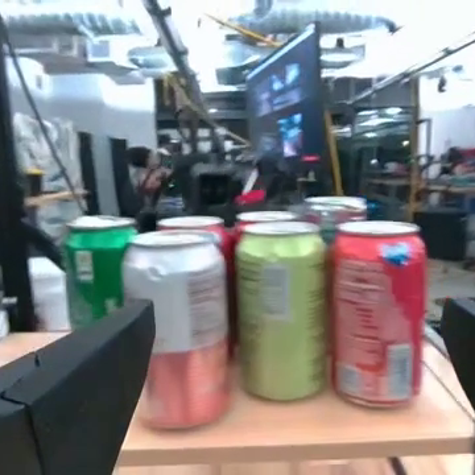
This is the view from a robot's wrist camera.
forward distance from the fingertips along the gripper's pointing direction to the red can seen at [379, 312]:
14.9 cm
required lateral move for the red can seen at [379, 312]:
right
